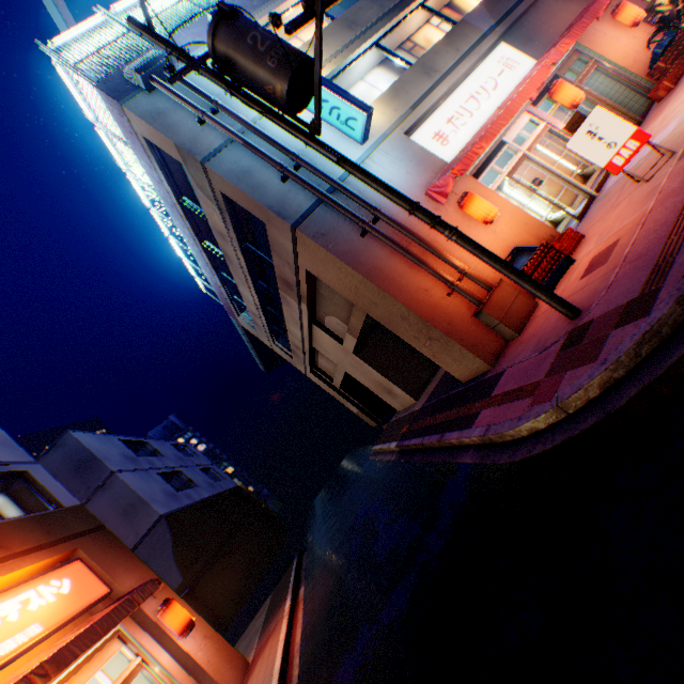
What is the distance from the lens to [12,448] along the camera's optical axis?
33.9ft

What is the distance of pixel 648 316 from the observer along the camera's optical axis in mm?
3744

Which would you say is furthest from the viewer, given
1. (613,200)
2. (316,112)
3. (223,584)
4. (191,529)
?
(223,584)

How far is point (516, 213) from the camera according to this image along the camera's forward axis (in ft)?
29.9

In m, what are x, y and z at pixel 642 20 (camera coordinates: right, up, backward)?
(10.76, 11.48, -12.23)

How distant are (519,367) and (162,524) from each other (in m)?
16.0

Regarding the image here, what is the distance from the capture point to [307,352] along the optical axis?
1798cm

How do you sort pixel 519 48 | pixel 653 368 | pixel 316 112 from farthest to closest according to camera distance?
pixel 519 48
pixel 316 112
pixel 653 368

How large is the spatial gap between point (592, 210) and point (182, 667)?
15.3 m

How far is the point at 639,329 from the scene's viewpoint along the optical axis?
373 cm

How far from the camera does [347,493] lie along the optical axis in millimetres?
15336

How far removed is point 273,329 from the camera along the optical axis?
19.7 metres

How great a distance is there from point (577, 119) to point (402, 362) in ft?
30.8

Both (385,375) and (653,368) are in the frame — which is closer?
(653,368)

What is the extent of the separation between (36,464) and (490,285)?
14020 mm

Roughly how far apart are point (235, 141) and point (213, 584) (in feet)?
77.6

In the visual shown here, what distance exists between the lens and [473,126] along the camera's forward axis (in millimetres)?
10312

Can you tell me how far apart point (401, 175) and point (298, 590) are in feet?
42.6

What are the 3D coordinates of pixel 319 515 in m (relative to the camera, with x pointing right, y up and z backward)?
(-1.28, -9.66, -19.02)

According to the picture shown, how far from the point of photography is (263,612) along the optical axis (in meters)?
12.9

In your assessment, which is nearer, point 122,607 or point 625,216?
point 625,216

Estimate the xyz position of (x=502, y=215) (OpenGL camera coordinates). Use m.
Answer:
(4.25, 3.35, -9.05)

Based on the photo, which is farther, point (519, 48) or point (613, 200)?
point (519, 48)
